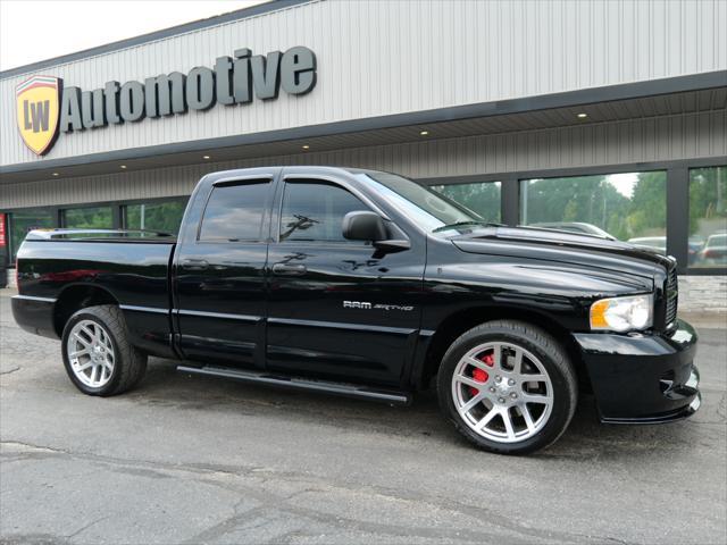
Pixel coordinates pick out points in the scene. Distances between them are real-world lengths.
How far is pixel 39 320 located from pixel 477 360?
416 cm

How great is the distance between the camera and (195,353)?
453cm

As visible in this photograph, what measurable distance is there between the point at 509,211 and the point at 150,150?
8198 millimetres

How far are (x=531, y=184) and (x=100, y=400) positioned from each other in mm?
8472

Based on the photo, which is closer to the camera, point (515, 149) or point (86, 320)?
point (86, 320)

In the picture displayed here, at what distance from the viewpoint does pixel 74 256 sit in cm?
507

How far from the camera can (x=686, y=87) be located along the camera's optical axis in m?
7.88

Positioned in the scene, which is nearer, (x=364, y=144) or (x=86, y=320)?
(x=86, y=320)

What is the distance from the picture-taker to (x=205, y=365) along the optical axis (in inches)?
182

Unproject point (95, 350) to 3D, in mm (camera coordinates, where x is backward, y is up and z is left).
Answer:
(-4973, -690, 2371)

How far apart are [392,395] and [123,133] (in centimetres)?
1239

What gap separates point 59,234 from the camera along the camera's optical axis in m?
5.43

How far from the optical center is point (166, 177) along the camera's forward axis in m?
15.2

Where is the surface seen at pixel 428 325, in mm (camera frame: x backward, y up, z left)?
(-3637, -342, -423)

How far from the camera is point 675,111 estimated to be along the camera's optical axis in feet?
30.0

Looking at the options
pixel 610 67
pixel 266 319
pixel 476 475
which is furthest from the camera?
pixel 610 67

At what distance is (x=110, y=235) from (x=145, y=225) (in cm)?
1086

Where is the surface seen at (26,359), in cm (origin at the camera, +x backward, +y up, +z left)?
(-660, -102, 396)

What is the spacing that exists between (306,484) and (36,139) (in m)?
15.5

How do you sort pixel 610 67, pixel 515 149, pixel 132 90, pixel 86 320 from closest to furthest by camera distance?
pixel 86 320, pixel 610 67, pixel 515 149, pixel 132 90

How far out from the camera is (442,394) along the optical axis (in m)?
3.62

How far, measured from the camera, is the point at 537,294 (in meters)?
3.36
